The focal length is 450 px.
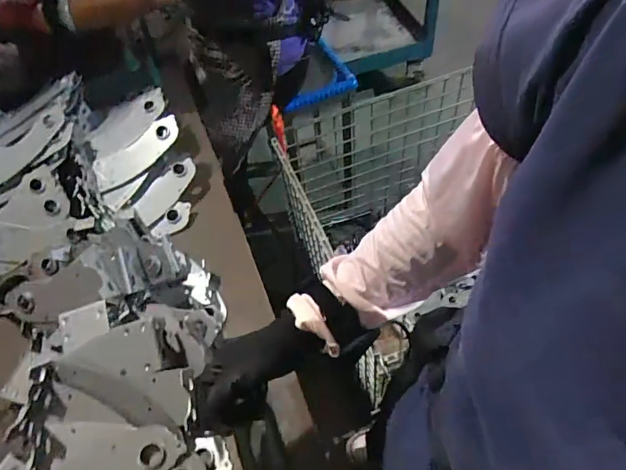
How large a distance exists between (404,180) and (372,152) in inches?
7.83

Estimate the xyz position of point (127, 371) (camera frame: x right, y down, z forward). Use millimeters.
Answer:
(-212, 156, 513)

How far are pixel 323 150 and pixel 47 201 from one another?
0.651 m

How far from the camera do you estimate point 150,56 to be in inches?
41.42

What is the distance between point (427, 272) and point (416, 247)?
0.120ft

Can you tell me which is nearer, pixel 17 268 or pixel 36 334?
pixel 36 334

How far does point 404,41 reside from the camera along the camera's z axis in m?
1.895

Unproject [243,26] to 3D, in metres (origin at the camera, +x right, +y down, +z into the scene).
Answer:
(-0.164, -0.493, 1.058)

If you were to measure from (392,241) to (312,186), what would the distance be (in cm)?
83.7

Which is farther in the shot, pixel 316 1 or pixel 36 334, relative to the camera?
pixel 316 1

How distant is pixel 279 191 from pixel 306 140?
1.812 ft

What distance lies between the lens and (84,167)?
2.515ft

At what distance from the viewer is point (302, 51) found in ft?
3.689

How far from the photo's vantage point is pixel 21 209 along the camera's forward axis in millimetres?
730

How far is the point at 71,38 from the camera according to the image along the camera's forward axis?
89.0 centimetres

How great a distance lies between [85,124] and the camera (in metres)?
0.860

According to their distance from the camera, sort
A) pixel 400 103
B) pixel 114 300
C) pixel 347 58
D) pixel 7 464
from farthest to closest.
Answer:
pixel 347 58, pixel 400 103, pixel 114 300, pixel 7 464

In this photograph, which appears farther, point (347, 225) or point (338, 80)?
point (347, 225)

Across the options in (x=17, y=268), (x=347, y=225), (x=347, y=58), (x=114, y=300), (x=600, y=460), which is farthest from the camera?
(x=347, y=58)

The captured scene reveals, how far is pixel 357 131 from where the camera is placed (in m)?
1.136

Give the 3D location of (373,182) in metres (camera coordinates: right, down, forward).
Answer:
(0.181, -0.157, 1.338)

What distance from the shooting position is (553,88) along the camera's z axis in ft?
0.785

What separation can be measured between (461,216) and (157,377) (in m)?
0.376
